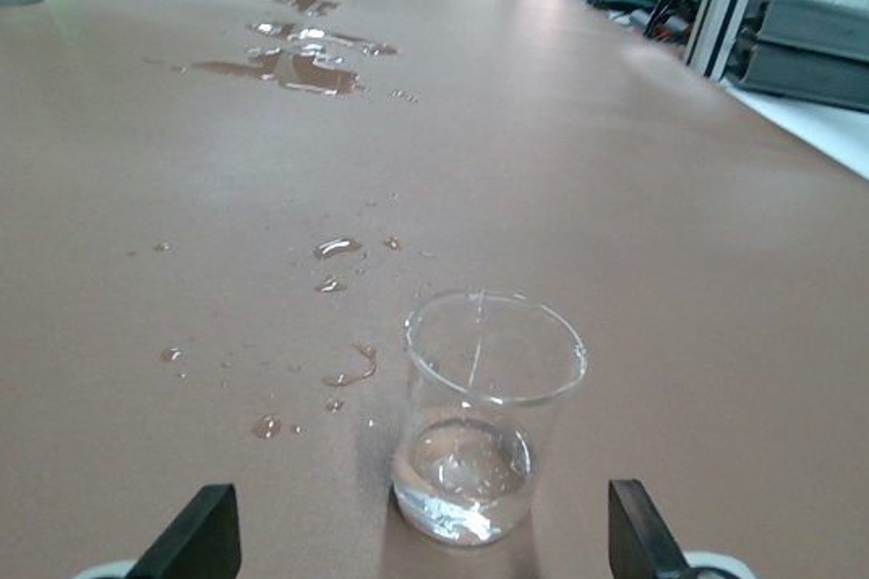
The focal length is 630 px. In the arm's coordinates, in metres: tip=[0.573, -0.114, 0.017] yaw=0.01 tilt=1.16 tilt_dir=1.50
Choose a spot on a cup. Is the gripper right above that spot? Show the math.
Cup: at (423, 526)
Spot straight below the gripper: (410, 564)
Offset right in the picture: about 0.003 m
Offset up in the picture: about 0.011 m
Picture right, in the arm's axes = (cos(yaw), sin(yaw)) = (cos(0.01), sin(0.01)) = (1.000, 0.010)
Picture up, in the arm's axes = (-sin(yaw), cos(yaw)) = (-0.010, 1.000)
Move = offset right * picture right + offset up * picture up = 0.003 * (1.000, 0.010) + 0.011 * (-0.010, 1.000) = (0.003, 0.011) m
New position = tip + move = (0.573, -0.114) + (0.003, 0.011) = (0.576, -0.103) m
Length of the move = sqrt(0.003^2 + 0.011^2) = 0.011 m
Lined up (within 0.02 m)? 0.011 < 0.02, so yes
